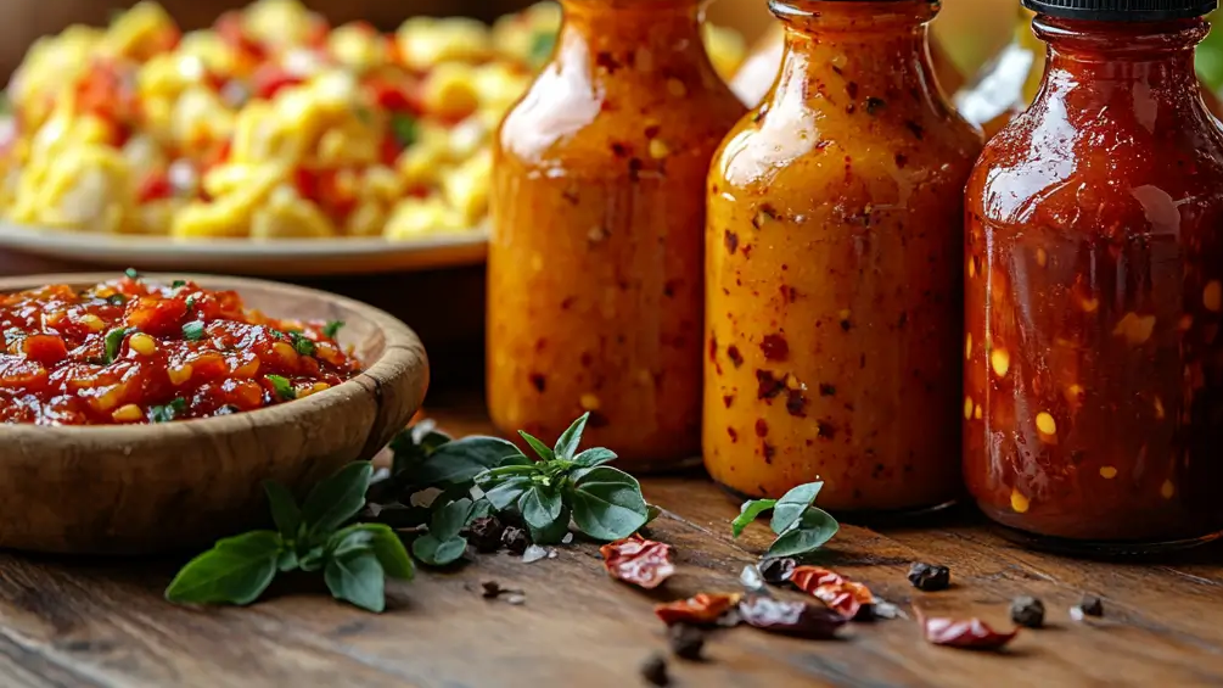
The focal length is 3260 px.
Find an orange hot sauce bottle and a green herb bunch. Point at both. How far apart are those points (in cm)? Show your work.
Orange hot sauce bottle: pixel (841, 214), depth ≈ 61.0 cm
Green herb bunch: pixel (303, 549), depth ≈ 59.3 cm
Offset across the image ≈ 11.5 cm
Depth offset = 61.0 - 59.3 = 1.7 cm
Total distance = sqrt(offset across the image^2 + depth offset^2) = sqrt(11.5^2 + 1.7^2) = 11.6 cm
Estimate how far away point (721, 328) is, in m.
0.630
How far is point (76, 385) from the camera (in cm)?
59.8
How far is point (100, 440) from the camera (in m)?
0.579
